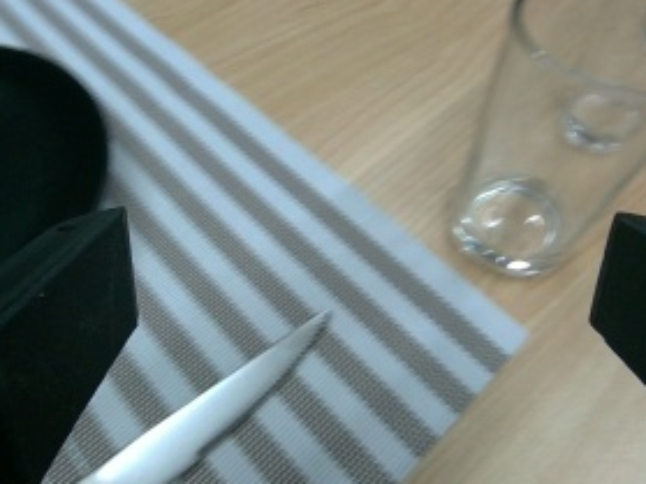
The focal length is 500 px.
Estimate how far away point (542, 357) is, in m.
0.21
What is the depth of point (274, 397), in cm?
19.7
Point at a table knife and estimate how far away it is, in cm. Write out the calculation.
Pixel: (209, 413)
Edge pixels: (194, 401), (221, 439)
Size in the image = sqrt((221 - 194)^2 + (439 - 401)^2) = 47 px
Real size ≈ 1.7 cm
Depth = focal length * real size / size in the image = 500 * 1.7 / 47 = 18.1 cm
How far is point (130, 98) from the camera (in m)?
0.29
